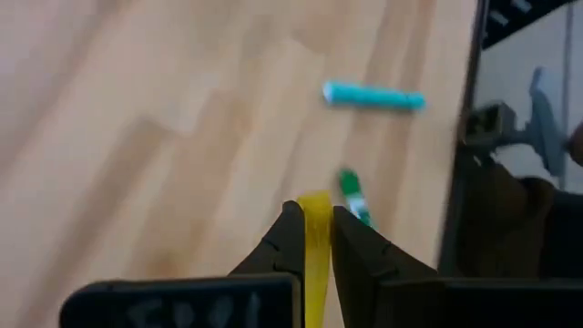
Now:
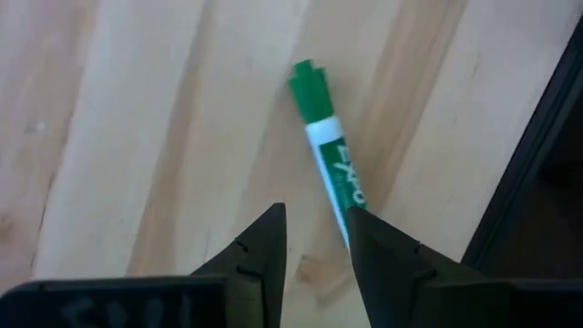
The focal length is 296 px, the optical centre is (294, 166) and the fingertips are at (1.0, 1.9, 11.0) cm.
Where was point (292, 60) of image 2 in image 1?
[339, 168]
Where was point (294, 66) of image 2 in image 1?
[341, 170]
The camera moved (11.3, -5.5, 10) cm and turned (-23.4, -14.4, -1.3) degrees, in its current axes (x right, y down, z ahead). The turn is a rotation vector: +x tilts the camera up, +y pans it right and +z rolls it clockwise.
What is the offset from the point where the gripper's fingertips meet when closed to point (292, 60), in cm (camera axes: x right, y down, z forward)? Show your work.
Same point in image 1: (339, 168)
Lens distortion: small
Without the rotation = (339, 168) rotated by (23.4, 14.4, 1.3) degrees = (431, 37)
Disparity in x = 431 - 292 = 139 px
Pixels from centre = 431 - 294 = 137 px
Depth = (focal length * move right - pixels from centre * move ahead) / disparity = (296 * 11.3 - 137 * 10) / 139 = (3344.8 - 1370) / 139 = 1974.8 / 139 = 14.2 cm
Right of the camera = (x - centre x) * depth / focal length = (292 - 294) * 14.2 / 296 = -0.1 cm
Down from the camera = (y - centre y) * depth / focal length = (60 - 166) * 14.2 / 296 = -5.1 cm
From the fingertips = (right, down, depth) - fingertips = (-0.1, -5.1, 14.2) - (1.0, 1.9, 11.0) = (-1.1, -7.0, 3.2) cm
Between the fingers? no
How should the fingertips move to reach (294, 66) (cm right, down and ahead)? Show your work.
Same point in image 1: (341, 170)
Lens distortion: small
Without the rotation = (341, 170) rotated by (23.4, 14.4, 1.3) degrees = (433, 39)
Disparity in x = 433 - 294 = 139 px
Pixels from centre = 433 - 294 = 139 px
Depth = (focal length * move right - pixels from centre * move ahead) / disparity = (296 * 11.3 - 139 * 10) / 139 = (3344.8 - 1390) / 139 = 1954.8 / 139 = 14.1 cm
Right of the camera = (x - centre x) * depth / focal length = (294 - 294) * 14.1 / 296 = 0.0 cm
Down from the camera = (y - centre y) * depth / focal length = (66 - 166) * 14.1 / 296 = -4.8 cm
From the fingertips = (right, down, depth) - fingertips = (0.0, -4.8, 14.1) - (1.0, 1.9, 11.0) = (-1.0, -6.7, 3.1) cm
Between the fingers? no
